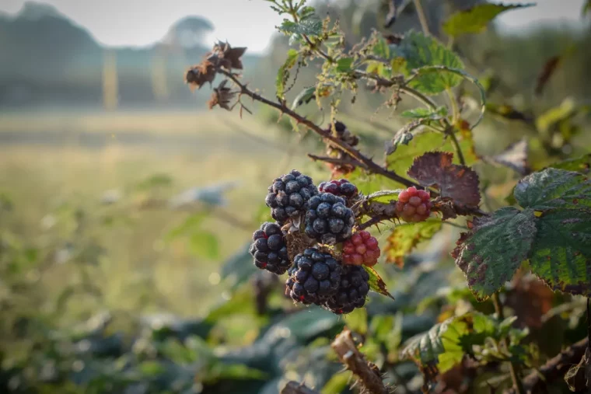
Q: distance camera the ripe black blackberry near (313,277)
a. 399 millimeters
b. 185 millimeters
A: b
Q: quick check: the blackberry near (289,196) or the green leaf near (454,339) closer to cam?
a. the green leaf
b. the blackberry
A: b
Q: How far back from the lens is the berry stem near (321,133)?
a. 57 millimeters
b. 113 millimeters
c. 221 millimeters
A: c
Q: Next, the distance between the ripe black blackberry near (313,277) and the berry stem near (321,133).
a. 104 millimeters
b. 60 millimeters
c. 181 millimeters
d. 316 millimeters
A: b
Q: Estimate the real-world distance between the blackberry near (289,196) and the spot at (348,256).
a. 27 millimeters
b. 10 millimeters
c. 16 millimeters
A: a
Q: Depth to the spot at (577,278), please.
a. 187 millimeters
b. 802 millimeters
c. 493 millimeters
d. 303 millimeters
A: a
Q: For my depth test, please say which of the spot at (295,58) and the spot at (348,256) is the farther object.
a. the spot at (295,58)
b. the spot at (348,256)
A: a
Q: The spot at (233,102) — depth?
a. 234 millimeters
b. 479 millimeters
A: a
